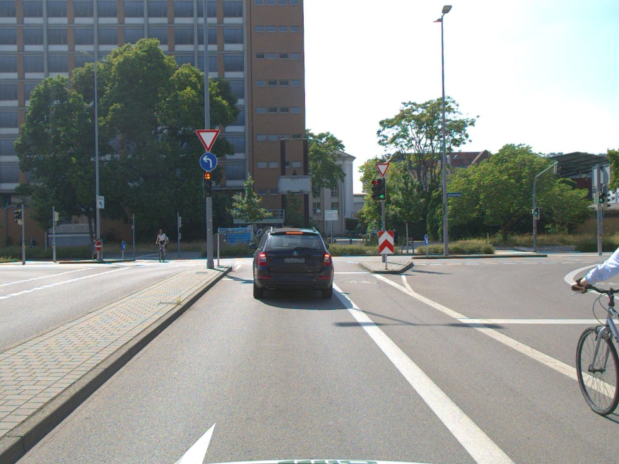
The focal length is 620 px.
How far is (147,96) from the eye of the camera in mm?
58578

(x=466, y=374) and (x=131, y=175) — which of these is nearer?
(x=466, y=374)

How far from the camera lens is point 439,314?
11169 mm

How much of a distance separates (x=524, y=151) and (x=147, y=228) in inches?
1353

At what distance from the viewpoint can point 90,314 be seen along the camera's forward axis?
9.71 metres

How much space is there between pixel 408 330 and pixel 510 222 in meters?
48.6

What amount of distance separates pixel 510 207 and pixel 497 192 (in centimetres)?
905

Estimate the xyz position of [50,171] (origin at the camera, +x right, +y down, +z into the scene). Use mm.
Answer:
(-23957, -5312, 57204)

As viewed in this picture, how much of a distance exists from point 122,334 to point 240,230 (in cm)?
5089

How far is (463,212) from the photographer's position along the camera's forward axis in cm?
5377

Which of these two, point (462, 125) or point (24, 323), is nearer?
point (24, 323)

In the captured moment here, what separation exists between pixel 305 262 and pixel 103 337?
5728 mm

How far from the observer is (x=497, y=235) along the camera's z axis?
56007 mm

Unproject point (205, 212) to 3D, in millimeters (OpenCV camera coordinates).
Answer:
(-10201, -1827, 60977)

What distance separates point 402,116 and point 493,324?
6582cm

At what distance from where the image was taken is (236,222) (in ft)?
196

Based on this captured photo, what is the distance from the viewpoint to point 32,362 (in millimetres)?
6262

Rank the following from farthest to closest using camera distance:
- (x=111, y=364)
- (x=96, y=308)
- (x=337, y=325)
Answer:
(x=96, y=308) → (x=337, y=325) → (x=111, y=364)

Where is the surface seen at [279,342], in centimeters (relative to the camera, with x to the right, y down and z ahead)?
(-40, 139, 829)

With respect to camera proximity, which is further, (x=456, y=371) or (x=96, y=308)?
(x=96, y=308)

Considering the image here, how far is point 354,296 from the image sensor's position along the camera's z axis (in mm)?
13875

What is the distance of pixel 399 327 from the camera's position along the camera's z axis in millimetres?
9751

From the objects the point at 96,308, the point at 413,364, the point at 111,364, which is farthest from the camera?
the point at 96,308
